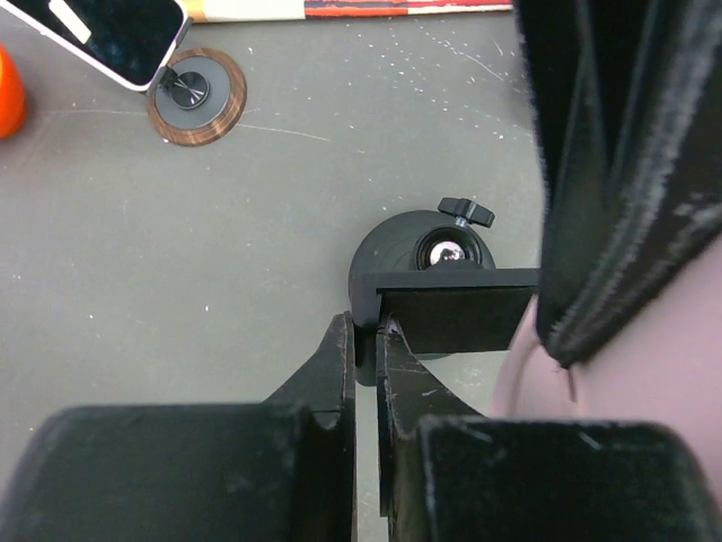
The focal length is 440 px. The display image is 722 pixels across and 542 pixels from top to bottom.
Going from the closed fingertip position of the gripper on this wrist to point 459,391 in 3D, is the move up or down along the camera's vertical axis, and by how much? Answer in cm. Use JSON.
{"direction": "down", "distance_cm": 7.1}

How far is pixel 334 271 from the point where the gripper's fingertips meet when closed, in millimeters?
212

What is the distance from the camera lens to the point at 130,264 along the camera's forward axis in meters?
0.382

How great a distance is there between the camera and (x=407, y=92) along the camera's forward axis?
0.375m

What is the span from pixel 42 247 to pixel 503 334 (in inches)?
16.65

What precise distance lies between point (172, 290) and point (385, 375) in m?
0.327

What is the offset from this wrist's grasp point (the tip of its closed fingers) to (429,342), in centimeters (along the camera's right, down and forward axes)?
(2.0, 0.5, 0.0)

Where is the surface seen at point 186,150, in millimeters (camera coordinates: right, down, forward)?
(-161, -108, 393)

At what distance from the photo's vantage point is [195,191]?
1.264ft

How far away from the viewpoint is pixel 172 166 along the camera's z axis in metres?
0.392

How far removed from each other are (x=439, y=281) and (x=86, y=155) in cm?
40.7

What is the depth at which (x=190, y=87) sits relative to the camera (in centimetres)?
38.6

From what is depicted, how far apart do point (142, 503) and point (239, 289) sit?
1.139ft

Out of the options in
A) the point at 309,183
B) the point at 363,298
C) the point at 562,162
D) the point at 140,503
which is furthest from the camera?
the point at 309,183

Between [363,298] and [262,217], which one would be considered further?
[262,217]

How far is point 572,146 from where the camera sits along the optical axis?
6.0cm

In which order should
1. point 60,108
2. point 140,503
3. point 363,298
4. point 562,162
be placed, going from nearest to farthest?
point 140,503 < point 562,162 < point 363,298 < point 60,108

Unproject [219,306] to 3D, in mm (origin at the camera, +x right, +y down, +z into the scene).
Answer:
(-122, 29, 366)

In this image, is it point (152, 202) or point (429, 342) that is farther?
point (152, 202)

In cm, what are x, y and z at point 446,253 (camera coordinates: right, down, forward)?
(3.0, -0.7, 16.9)

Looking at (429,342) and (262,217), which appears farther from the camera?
(262,217)

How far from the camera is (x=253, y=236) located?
14.64 inches

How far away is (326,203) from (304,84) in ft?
0.372

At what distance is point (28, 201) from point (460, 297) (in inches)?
17.42

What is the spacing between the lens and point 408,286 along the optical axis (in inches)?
5.29

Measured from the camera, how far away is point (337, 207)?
0.367 m

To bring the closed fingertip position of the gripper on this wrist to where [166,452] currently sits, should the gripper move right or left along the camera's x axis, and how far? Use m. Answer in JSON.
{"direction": "left", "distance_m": 0.016}
